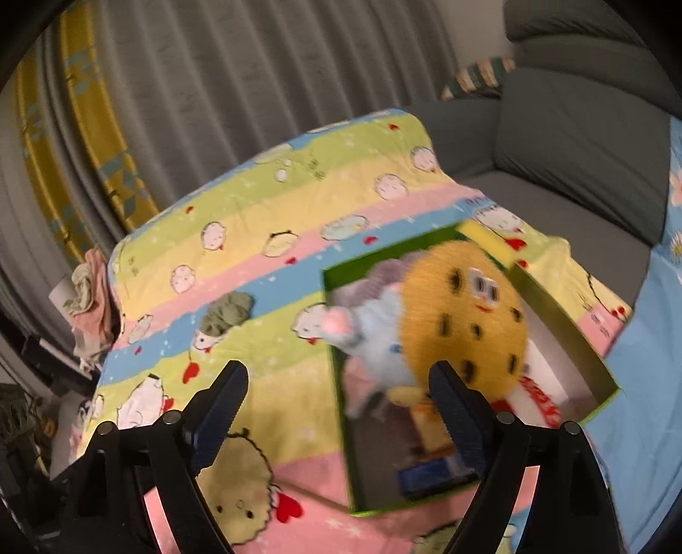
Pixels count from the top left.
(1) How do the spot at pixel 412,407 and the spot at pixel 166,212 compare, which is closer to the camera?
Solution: spot at pixel 412,407
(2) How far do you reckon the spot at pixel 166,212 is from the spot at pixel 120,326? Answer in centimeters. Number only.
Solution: 37.4
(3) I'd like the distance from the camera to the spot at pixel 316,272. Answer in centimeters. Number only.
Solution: 45.4
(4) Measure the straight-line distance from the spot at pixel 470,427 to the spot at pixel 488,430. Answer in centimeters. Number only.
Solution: 0.7
